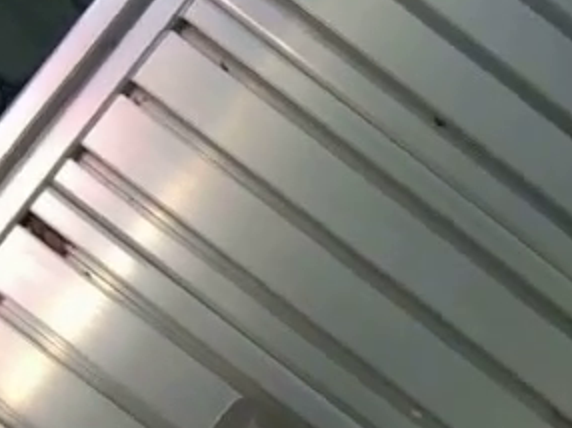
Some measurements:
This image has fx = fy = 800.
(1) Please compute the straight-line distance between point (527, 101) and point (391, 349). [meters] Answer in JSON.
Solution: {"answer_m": 0.142}
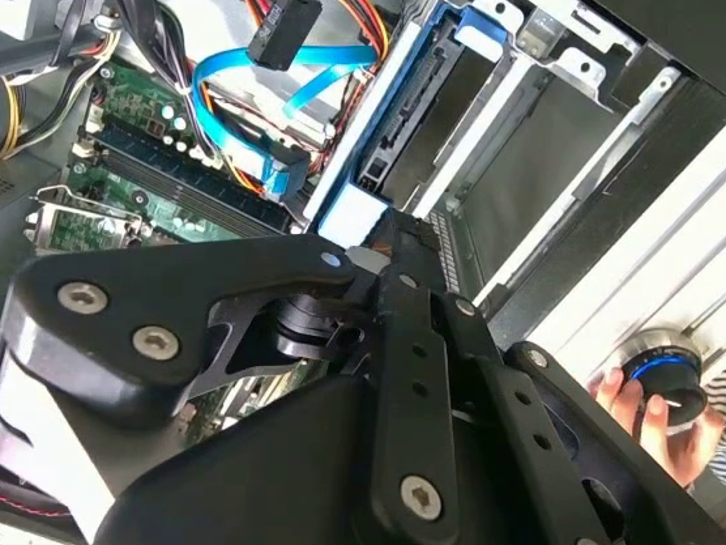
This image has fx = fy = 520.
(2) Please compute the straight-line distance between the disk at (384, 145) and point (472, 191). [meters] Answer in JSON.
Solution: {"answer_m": 0.172}
